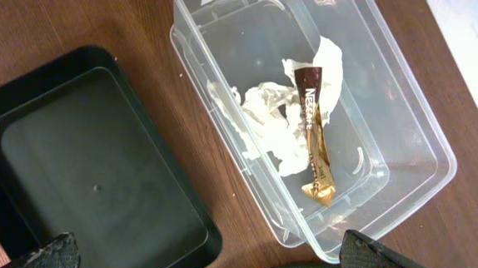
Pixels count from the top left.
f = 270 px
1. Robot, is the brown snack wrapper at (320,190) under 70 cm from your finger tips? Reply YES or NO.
YES
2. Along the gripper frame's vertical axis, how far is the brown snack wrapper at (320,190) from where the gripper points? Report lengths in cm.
12.1 down
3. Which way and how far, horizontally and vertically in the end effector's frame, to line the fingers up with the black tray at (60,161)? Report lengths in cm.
17.4 left, 7.4 down
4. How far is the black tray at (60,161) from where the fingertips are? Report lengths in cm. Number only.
27.6
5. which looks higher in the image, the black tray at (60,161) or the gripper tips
the black tray at (60,161)
